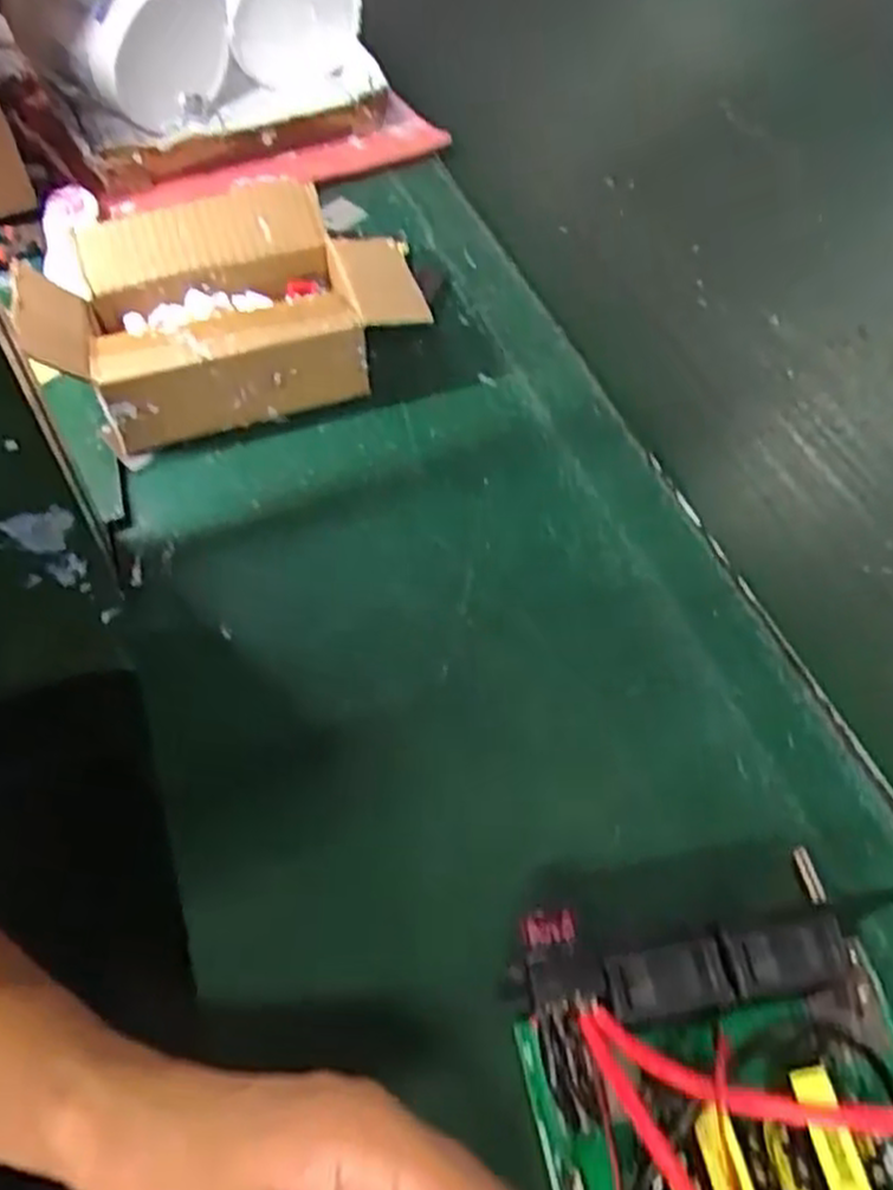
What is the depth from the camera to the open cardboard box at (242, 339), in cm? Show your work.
Edge pixels: (21, 350), (404, 252)
True size across the line of sight ≈ 23.2 cm
Size in pixels = √((404 - 21)² + (350 - 252)²) = 395 px
Focal length ≈ 860 px
Distance from the camera = focal length × true size / size in pixels = 860 × 23.2 / 395 = 50.5 cm
